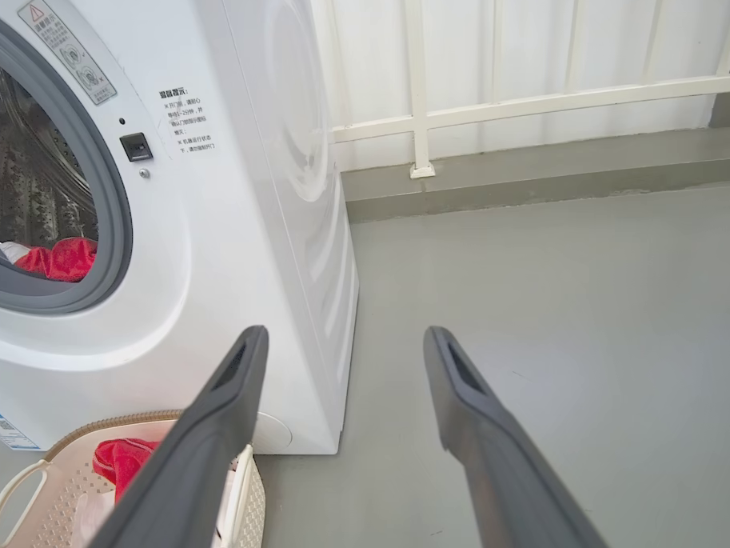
[request] What is the Euclidean distance between point (165, 298) and the low grey kerb at (582, 163)? Report lengths in cm. Tell me briefly.
[reply] approx 117.6 cm
[request] What depth does the camera see the white railing at (540, 99) at? Report lengths in cm. Tell me briefly.
[reply] It's about 117.4 cm away.
[request] Farther one, point (94, 474) or the low grey kerb at (582, 163)? Tell me briefly.
[reply] The low grey kerb at (582, 163) is further.
[request] depth of point (158, 212)
Report lengths in cm. Tell me briefly.
[reply] 36.1 cm.
[request] What margin of depth does point (705, 259) have over point (409, 410)? Report lengths in cm. Tell me briefly.
[reply] 22.2 cm more distance.
[request] In this image, is point (20, 35) over 59 cm away from the camera? Yes or no?
[reply] No
[request] please estimate depth for point (467, 210)
Report lengths in cm. Tell me briefly.
[reply] Somewhere near 120.1 cm.
